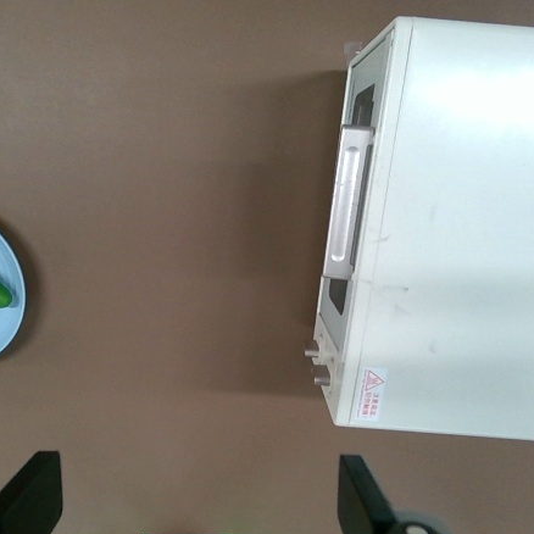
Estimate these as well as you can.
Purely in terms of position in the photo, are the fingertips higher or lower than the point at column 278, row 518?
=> higher
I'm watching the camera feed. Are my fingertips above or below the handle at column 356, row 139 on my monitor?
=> below
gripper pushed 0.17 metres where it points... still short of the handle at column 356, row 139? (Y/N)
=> Y
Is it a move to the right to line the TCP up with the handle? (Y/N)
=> Y
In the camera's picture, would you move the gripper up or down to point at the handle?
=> up
